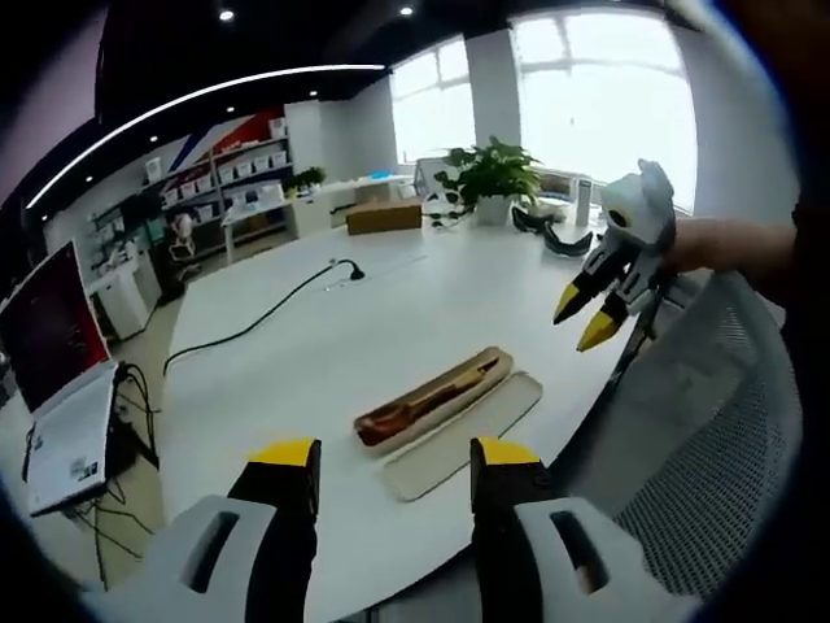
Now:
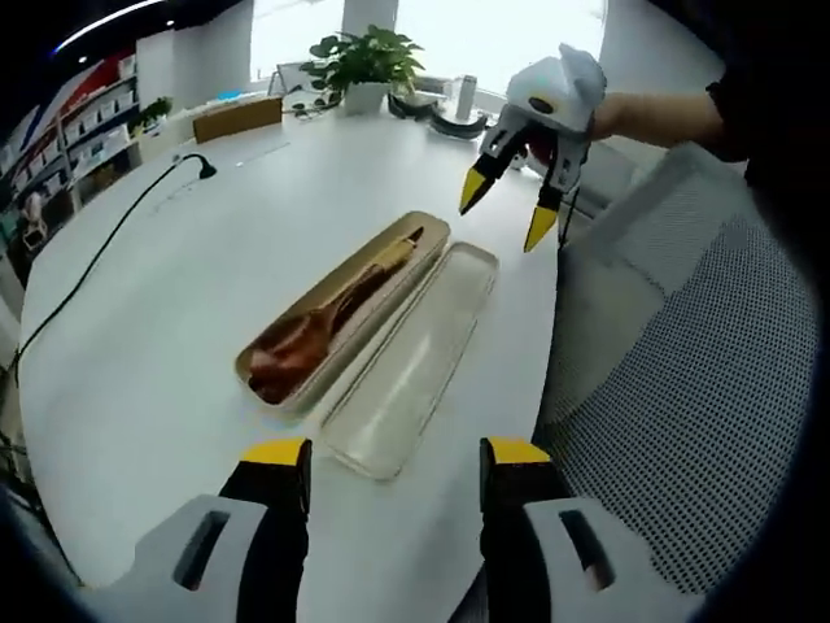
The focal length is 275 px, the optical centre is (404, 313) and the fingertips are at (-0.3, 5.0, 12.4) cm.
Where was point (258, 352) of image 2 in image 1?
[368, 419]
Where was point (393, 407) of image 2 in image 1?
[435, 462]
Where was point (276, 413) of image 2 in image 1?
[367, 451]
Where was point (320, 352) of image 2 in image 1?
[401, 427]
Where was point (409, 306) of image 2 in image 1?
[468, 411]
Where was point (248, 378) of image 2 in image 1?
[358, 430]
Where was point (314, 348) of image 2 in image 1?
[398, 425]
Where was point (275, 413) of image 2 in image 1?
[366, 451]
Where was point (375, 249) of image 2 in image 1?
[459, 372]
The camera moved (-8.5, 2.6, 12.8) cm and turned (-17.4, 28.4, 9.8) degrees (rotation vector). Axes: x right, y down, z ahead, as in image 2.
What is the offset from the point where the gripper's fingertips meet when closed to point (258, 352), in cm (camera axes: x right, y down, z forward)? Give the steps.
Same point in image 1: (368, 419)
Lens distortion: too large to triangulate
Estimated depth ≈ 15.1 cm
Right of the camera ≈ -9.0 cm
Down from the camera ≈ 2.4 cm
From the fingertips = (right, down, depth) − fingertips = (-9.0, 2.4, 15.1) − (-0.3, 5.0, 12.4) = (-8.7, -2.6, 2.7) cm
Between the fingers? no
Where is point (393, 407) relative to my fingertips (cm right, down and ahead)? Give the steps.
Same point in image 1: (435, 462)
Lens distortion: too large to triangulate
Estimated depth ≈ 16.9 cm
Right of the camera ≈ -0.7 cm
Down from the camera ≈ 6.0 cm
From the fingertips = (right, down, depth) − fingertips = (-0.7, 6.0, 16.9) − (-0.3, 5.0, 12.4) = (-0.4, 1.0, 4.5) cm
Between the fingers? no
